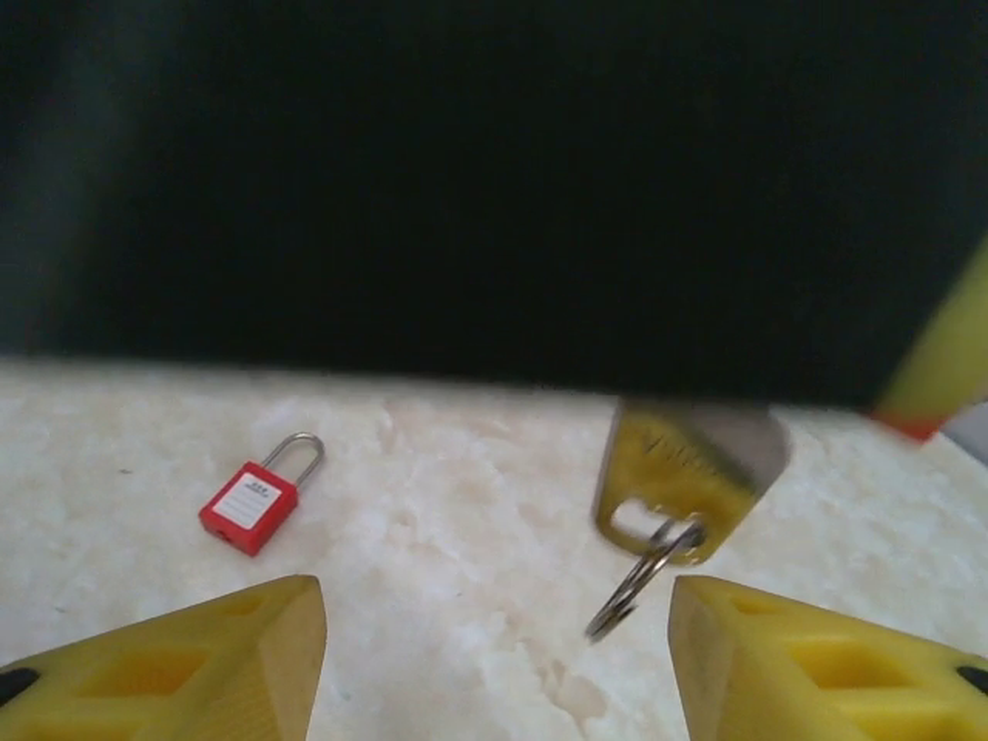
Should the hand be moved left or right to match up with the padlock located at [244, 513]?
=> Left.
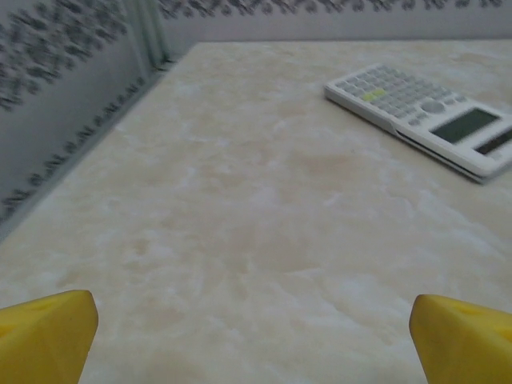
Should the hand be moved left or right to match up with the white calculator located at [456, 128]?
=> Right.
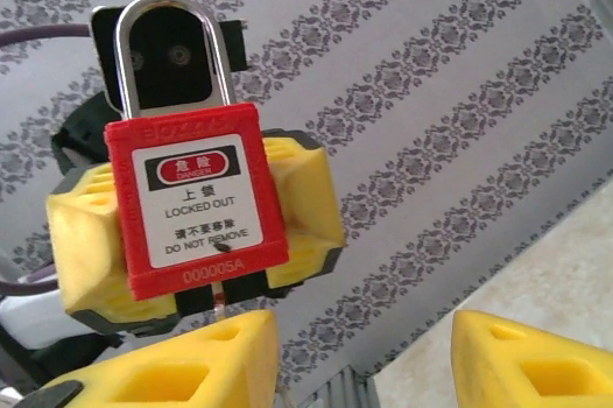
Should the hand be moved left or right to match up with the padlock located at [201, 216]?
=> Left.
